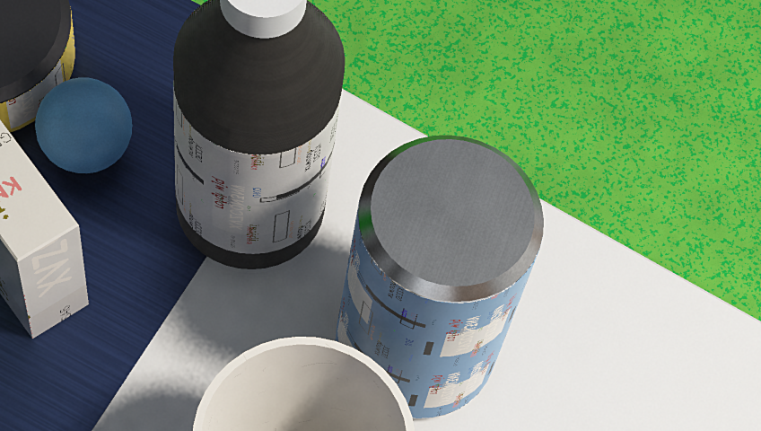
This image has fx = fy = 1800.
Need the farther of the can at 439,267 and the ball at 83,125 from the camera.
The ball
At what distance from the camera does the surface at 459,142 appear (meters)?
Around 0.645 metres
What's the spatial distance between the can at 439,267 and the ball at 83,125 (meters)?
Around 0.185 metres
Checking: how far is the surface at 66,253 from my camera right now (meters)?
Around 0.683 metres
